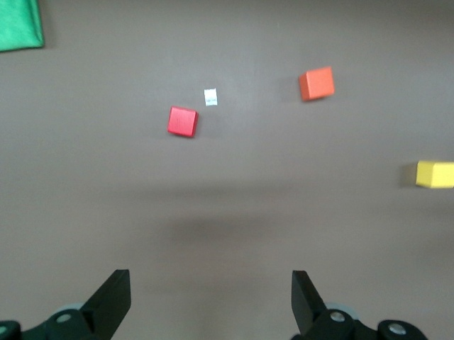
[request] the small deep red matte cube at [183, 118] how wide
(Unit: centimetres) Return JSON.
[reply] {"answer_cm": 5.1}
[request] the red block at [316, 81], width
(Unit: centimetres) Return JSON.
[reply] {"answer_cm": 6.2}
